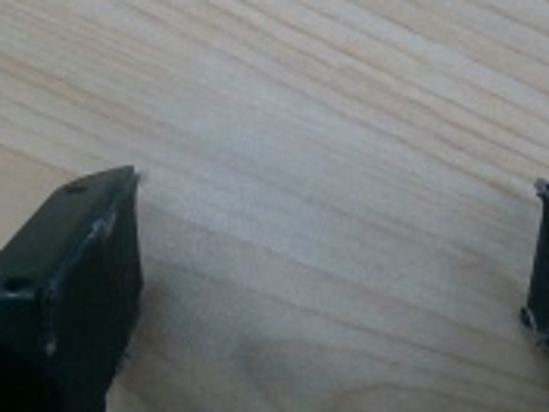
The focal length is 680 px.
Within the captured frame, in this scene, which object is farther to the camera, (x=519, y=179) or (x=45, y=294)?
(x=519, y=179)

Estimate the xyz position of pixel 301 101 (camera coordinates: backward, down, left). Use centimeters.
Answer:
(-12.7, -2.0, -0.5)

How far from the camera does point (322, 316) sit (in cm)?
10.7

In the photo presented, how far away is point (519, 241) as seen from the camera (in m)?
0.114

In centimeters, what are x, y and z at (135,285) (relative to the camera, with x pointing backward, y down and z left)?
(-9.9, 1.2, 2.0)

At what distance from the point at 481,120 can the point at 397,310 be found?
41 mm

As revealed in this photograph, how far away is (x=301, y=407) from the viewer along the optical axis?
0.101m

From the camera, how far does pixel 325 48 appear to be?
13.3 cm

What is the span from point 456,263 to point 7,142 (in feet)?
0.267

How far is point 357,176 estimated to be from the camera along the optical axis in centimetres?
11.9

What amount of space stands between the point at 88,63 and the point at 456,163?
0.072 m

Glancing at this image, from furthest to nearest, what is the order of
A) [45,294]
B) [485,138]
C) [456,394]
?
1. [485,138]
2. [456,394]
3. [45,294]

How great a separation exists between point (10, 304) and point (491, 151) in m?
0.089

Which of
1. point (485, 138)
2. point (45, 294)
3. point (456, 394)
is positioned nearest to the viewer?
point (45, 294)

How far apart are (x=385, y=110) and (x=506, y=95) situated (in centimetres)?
2.4

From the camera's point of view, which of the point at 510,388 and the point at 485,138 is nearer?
the point at 510,388

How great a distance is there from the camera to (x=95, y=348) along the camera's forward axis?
0.250ft

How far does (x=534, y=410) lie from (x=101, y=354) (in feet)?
0.210

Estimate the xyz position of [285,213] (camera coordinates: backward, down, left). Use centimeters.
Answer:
(-11.5, 0.1, -0.2)

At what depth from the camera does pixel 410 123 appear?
124 mm

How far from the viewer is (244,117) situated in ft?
0.409

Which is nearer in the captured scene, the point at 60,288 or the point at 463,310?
the point at 60,288

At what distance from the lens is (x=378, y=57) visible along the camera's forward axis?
132 mm
